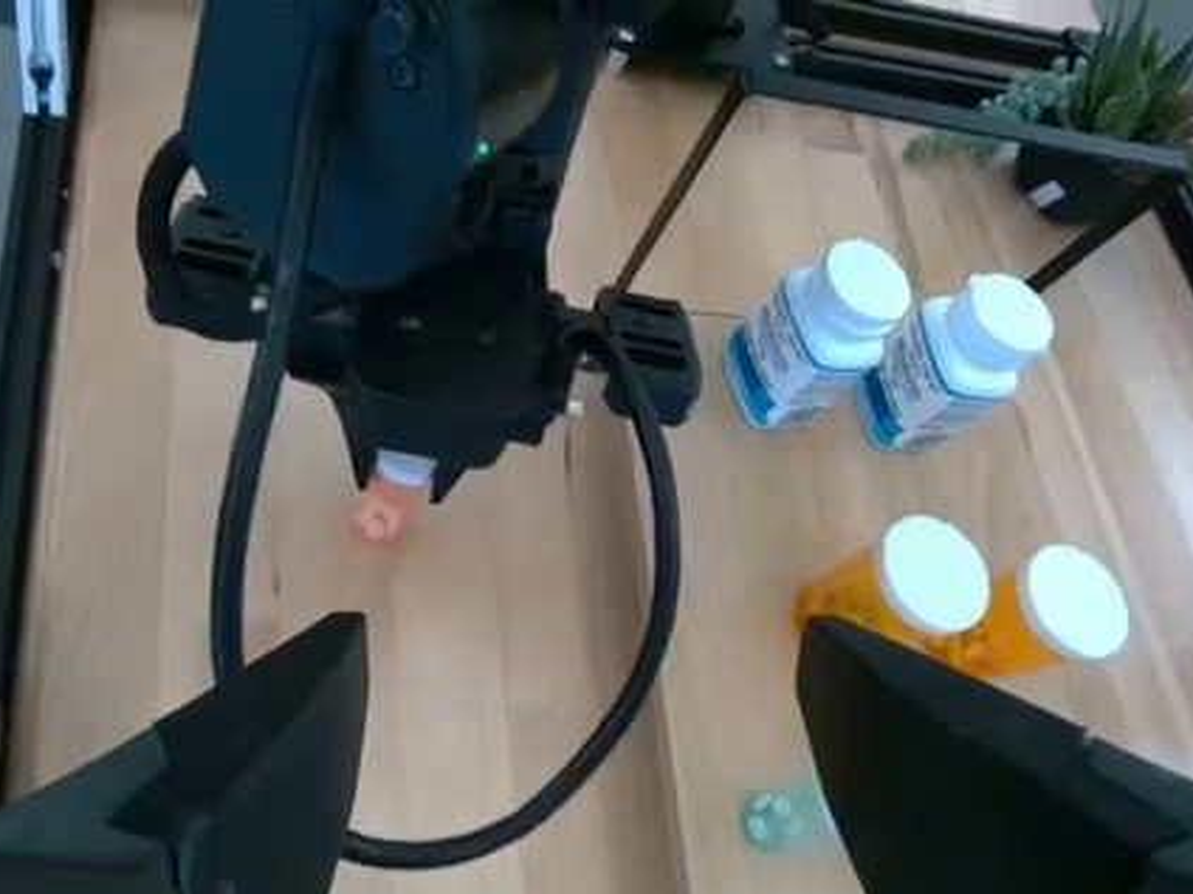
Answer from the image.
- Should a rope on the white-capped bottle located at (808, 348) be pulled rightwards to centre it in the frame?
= no
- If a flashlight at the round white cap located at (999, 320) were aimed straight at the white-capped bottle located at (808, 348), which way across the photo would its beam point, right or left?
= left
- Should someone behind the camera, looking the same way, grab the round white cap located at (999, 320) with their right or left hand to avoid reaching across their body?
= right
